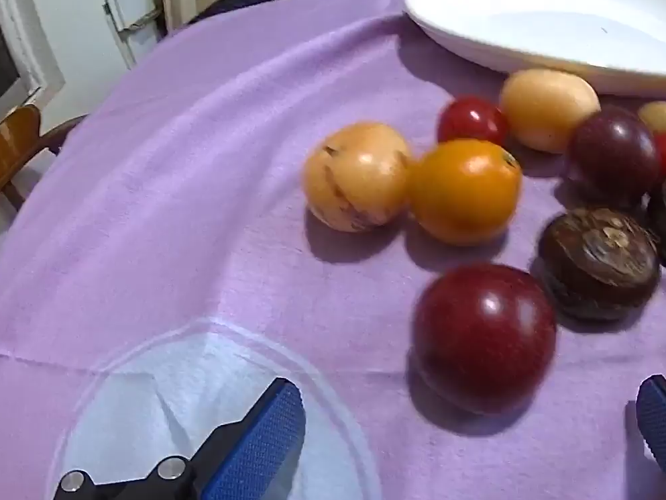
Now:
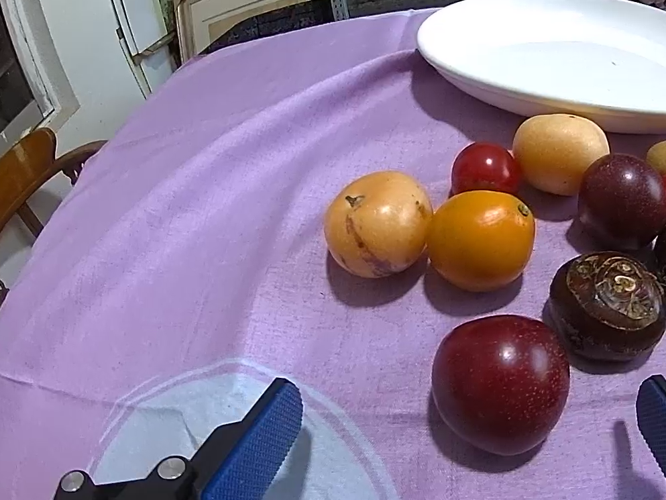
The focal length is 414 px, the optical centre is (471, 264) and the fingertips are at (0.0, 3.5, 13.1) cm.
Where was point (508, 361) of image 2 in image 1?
[492, 312]
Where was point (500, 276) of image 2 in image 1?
[484, 229]
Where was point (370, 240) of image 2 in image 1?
[348, 189]
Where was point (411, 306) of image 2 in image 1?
[391, 261]
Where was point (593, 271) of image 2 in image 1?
[582, 224]
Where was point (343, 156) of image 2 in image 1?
[325, 115]
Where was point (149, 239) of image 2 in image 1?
[126, 203]
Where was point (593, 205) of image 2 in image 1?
[582, 160]
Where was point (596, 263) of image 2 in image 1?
[585, 216]
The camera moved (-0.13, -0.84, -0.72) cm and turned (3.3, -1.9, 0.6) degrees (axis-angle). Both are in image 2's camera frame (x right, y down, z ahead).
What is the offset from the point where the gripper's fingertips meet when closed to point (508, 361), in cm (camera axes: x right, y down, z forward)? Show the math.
Same point in image 1: (492, 312)
Lens distortion: too large to triangulate
Estimated depth ≈ 10.4 cm
Right of the camera = (x − centre x) × depth ÷ focal length = (508 − 471) × 10.4 ÷ 414 = 0.9 cm
Down from the camera = (y − centre y) × depth ÷ focal length = (361 − 264) × 10.4 ÷ 414 = 2.4 cm
From the fingertips = (right, down, depth) − fingertips = (0.9, 2.4, 10.4) − (0.0, 3.5, 13.1) = (0.9, -1.1, -2.7) cm
Would closing now pinch that exact spot? maybe
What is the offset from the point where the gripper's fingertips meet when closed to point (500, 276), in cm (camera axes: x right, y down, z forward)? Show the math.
Same point in image 1: (484, 229)
Lens distortion: small
With the camera's turn undone = (484, 229) rotated by (-3.3, 1.9, -0.6) degrees = (497, 253)
Disparity in y = 253 − 276 = -23 px
Pixels from centre = 253 − 264 = -11 px
Depth = (focal length × move down − pixels from centre × move ahead) ÷ disparity = (414 × (-0.84) − (-11) × (-0.72)) ÷ (-23) = (-347.76 − 7.92) ÷ (-23) = -355.68 ÷ (-23) = 15.5 cm
Right of the camera = (x − centre x) × depth ÷ focal length = (500 − 471) × 15.5 ÷ 414 = 1.1 cm
Down from the camera = (y − centre y) × depth ÷ focal length = (276 − 264) × 15.5 ÷ 414 = 0.4 cm
From the fingertips = (right, down, depth) − fingertips = (1.1, 0.4, 15.5) − (0.0, 3.5, 13.1) = (1.1, -3.1, 2.4) cm
Would closing now pinch that exact spot? no
